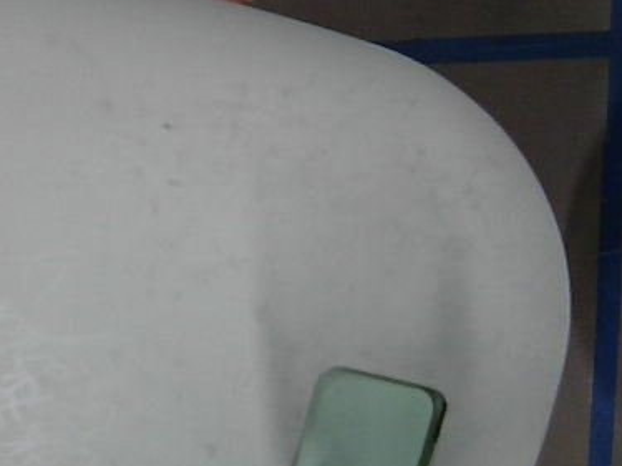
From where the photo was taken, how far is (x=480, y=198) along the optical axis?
0.466 feet

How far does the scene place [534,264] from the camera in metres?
0.15

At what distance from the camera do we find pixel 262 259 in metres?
0.14

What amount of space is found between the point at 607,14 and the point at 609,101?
34mm

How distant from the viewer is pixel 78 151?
0.14 metres

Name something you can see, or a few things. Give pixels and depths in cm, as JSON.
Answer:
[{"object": "pale mint button", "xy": [365, 451], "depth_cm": 14.5}]

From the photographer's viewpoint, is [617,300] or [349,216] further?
[617,300]

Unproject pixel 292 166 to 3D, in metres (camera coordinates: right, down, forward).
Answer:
(-0.003, -0.012, 0.139)

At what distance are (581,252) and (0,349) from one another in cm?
24.8

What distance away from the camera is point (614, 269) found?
32.3 centimetres

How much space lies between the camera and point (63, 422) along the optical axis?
0.14 metres

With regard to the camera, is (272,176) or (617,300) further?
(617,300)

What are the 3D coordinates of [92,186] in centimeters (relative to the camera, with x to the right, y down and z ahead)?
(-4.0, -0.8, 13.9)

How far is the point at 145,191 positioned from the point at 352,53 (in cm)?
4.6

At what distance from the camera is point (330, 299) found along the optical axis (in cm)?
14.1

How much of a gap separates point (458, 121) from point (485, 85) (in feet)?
0.58

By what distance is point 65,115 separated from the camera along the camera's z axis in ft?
0.45
